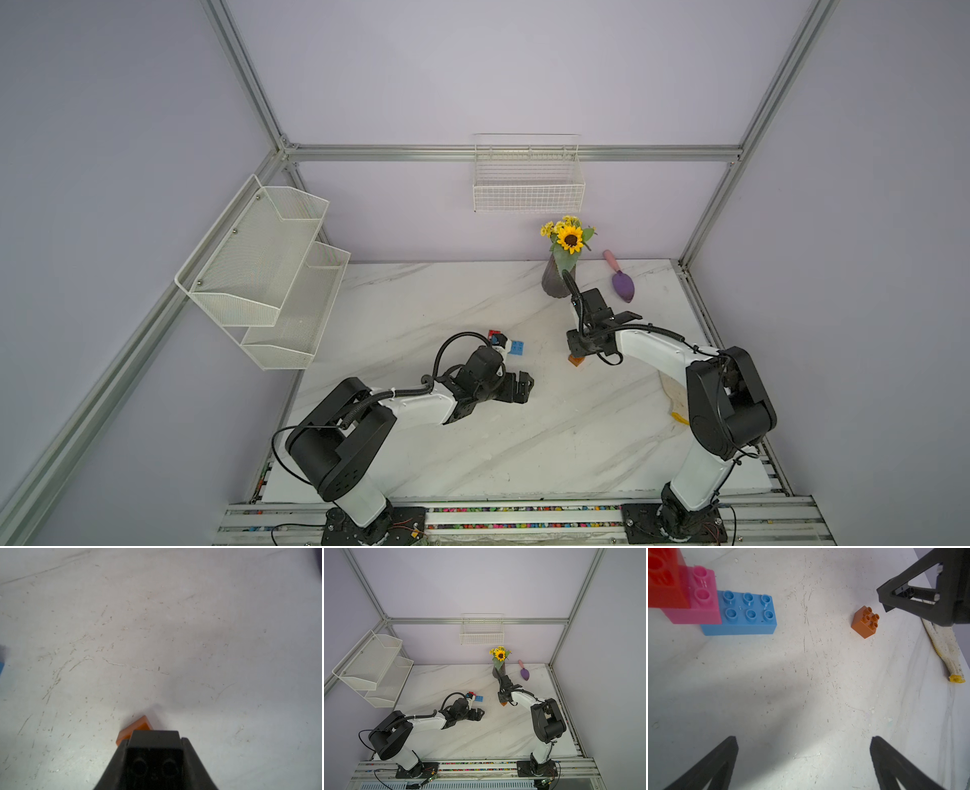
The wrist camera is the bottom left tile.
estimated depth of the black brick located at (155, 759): 7.8 centimetres.
